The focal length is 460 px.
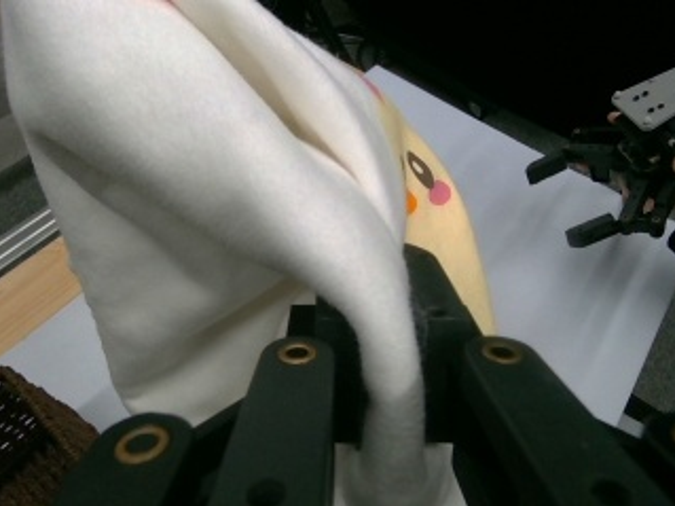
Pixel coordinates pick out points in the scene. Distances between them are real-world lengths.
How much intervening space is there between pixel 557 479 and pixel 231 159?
0.197 feet

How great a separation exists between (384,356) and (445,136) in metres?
0.61

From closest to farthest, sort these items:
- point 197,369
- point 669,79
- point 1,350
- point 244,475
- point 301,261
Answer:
point 244,475 < point 301,261 < point 197,369 < point 669,79 < point 1,350

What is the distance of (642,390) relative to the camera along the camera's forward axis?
115.9 centimetres

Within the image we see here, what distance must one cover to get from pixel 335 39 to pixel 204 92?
1.61 metres

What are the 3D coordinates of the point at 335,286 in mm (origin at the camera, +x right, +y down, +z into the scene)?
(0, 6, 77)

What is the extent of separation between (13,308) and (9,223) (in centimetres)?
92.3

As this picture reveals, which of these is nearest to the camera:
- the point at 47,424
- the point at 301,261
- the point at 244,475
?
the point at 244,475

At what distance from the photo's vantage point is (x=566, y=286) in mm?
526

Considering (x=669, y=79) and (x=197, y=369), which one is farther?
(x=669, y=79)

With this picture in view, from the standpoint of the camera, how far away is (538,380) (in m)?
0.07

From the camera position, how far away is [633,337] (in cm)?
49.8

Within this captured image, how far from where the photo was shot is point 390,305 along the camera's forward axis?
7.8 cm

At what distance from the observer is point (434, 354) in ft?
0.26

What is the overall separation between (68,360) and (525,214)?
53.7cm

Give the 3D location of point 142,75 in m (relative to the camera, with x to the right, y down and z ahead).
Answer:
(-0.029, -0.026, 0.067)

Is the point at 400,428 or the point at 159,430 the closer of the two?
the point at 159,430

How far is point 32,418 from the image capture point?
1.195 feet

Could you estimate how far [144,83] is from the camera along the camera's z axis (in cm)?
6.8

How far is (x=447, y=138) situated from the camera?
64.4 centimetres

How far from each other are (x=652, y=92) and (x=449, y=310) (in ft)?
1.41

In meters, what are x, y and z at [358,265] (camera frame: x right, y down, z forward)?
(0.003, 0.002, 0.077)
